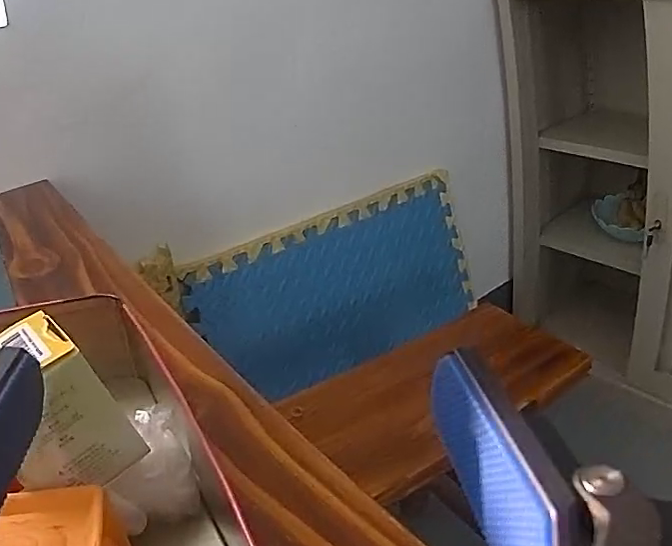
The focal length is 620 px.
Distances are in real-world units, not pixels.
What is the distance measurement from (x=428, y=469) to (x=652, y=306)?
0.75 m

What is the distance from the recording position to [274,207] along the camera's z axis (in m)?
1.01

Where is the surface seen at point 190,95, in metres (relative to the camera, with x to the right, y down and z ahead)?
(-0.214, -0.262, 0.866)

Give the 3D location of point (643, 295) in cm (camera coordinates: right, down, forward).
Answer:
(64.4, 6.4, 116.8)

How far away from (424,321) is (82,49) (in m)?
0.81

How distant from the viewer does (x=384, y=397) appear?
788 millimetres

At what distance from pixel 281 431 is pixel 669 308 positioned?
3.690 ft

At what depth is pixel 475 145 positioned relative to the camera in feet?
4.14

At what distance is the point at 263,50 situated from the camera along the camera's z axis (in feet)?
3.00

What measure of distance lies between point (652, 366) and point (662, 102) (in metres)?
0.56

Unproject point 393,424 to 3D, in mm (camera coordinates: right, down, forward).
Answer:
(74, 186, 741)

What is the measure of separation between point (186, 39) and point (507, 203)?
33.39 inches

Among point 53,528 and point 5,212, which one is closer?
point 53,528

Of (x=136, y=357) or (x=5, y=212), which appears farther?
(x=5, y=212)

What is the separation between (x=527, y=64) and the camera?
1244 mm

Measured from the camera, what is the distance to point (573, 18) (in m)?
1.31

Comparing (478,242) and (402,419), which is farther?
(478,242)

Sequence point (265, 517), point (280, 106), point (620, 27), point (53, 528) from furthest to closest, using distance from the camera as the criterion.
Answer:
point (620, 27) → point (280, 106) → point (265, 517) → point (53, 528)

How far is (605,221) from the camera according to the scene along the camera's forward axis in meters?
1.35

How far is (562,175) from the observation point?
1.45 m

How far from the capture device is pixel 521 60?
1229mm

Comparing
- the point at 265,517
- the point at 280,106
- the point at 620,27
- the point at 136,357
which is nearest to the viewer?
the point at 265,517

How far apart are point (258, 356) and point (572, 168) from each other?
3.065 feet
